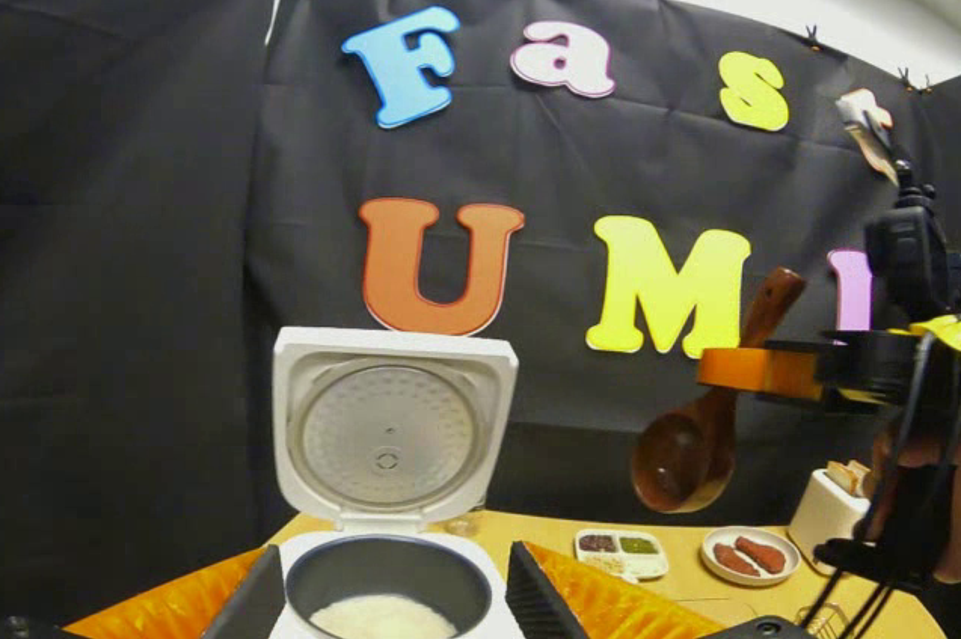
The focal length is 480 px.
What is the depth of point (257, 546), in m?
0.96
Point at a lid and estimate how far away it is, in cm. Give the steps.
Location: (391, 400)
Opposite edges: (273, 424), (502, 437)
Apparent size = √((502 - 273)² + (437 - 424)²) = 229 px
Physical size ≈ 21.9 cm
Distance from the camera = focal length × physical size / apparent size = 480 × 21.9 / 229 = 45.9 cm
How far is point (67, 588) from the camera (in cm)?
58.7
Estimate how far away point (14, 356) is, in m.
0.54
